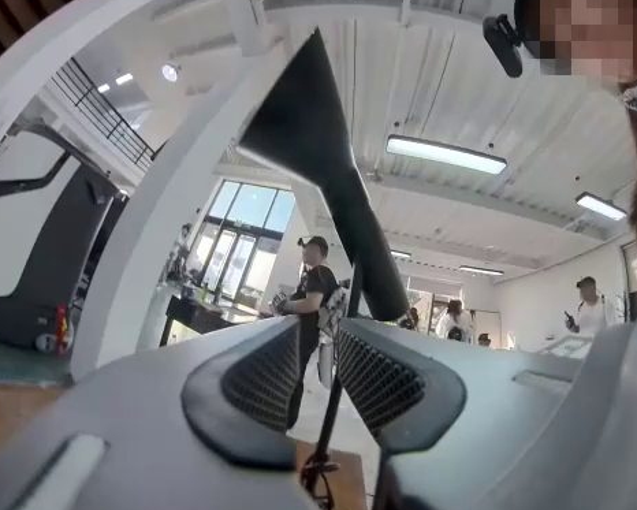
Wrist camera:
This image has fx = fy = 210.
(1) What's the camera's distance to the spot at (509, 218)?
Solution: 101.1 in
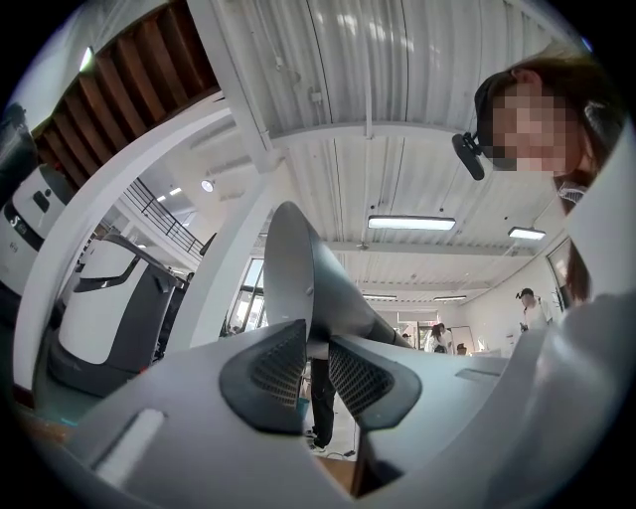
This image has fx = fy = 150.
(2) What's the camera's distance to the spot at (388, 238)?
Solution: 100.1 in
